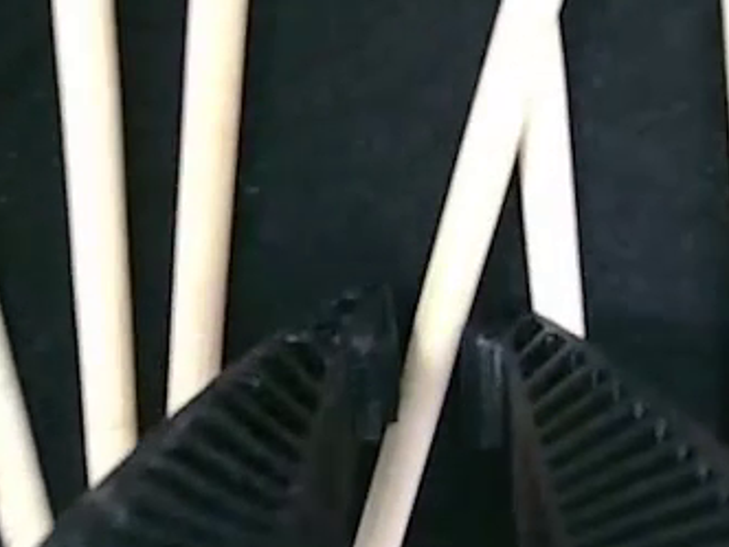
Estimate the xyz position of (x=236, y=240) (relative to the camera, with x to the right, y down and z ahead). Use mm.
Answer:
(-15, -4, 123)

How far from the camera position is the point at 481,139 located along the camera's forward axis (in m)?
0.11

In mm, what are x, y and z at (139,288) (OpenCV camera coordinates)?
(-27, 2, 126)

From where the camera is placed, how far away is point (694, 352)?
0.12 m

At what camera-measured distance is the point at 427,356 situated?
125mm

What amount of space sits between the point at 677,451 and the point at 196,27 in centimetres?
6.7

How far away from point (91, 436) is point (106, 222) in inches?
1.20

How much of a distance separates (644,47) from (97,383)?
0.252ft

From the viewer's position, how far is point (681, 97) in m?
0.11

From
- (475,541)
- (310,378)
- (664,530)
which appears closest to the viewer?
(664,530)

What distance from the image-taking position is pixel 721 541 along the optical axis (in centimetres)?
8.8

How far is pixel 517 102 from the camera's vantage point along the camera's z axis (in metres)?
0.11

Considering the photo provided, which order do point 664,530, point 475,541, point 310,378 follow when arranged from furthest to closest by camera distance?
point 475,541 → point 310,378 → point 664,530

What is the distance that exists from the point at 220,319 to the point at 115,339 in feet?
0.04

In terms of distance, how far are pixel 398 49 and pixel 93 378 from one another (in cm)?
5.5

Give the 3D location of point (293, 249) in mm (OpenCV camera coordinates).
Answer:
(-9, -3, 122)

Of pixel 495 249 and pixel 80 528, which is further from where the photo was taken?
pixel 495 249

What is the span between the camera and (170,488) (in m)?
0.10

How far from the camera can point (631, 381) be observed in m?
0.11

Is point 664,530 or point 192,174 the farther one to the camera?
point 192,174

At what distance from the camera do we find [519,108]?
11.0 cm

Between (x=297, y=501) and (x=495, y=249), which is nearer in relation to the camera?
(x=297, y=501)
